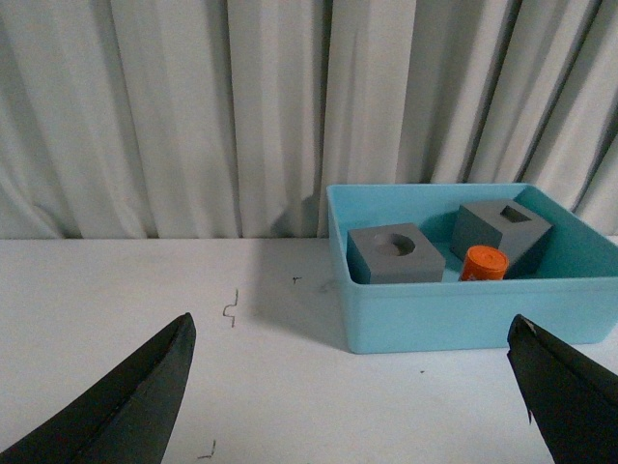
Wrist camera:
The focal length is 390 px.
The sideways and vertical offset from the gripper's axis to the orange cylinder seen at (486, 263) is 199 mm right and 181 mm down.
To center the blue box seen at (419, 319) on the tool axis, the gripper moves 105 mm right and 201 mm down.
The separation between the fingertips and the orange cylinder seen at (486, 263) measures 399 mm.
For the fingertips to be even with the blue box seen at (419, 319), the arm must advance 222 mm.
